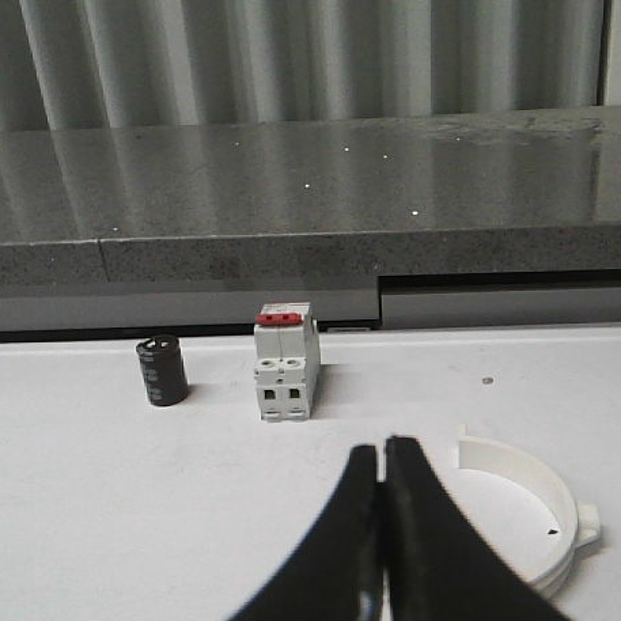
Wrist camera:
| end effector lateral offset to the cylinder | left: 16.3 cm |
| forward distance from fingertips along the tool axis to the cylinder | 34.4 cm |
